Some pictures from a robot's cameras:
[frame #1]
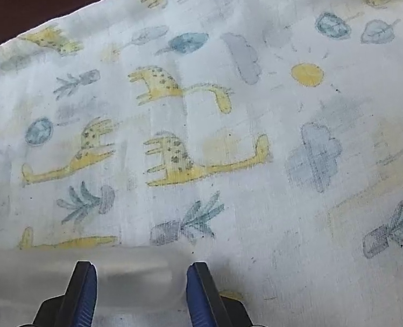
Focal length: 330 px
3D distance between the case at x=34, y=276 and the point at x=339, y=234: 0.128 m
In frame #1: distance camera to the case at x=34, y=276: 0.125 m
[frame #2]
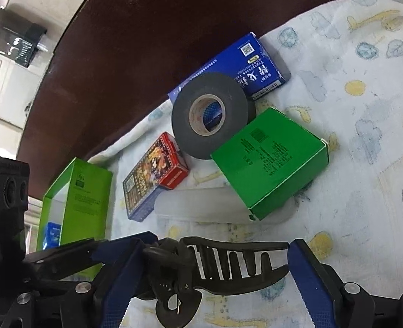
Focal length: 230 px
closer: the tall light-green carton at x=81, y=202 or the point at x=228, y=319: the point at x=228, y=319
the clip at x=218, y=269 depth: 0.115 m
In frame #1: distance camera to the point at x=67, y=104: 0.177 m
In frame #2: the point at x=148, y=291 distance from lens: 0.106 m
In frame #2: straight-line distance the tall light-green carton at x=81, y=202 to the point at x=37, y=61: 0.742 m
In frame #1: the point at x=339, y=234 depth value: 0.119 m
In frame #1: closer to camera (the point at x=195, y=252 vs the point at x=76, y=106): the point at x=195, y=252
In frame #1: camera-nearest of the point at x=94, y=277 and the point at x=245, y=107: the point at x=94, y=277
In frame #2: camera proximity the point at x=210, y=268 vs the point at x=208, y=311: the point at x=210, y=268
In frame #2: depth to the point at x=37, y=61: 0.644 m
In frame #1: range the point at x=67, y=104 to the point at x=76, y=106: 0.007 m
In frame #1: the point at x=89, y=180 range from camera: 0.151 m
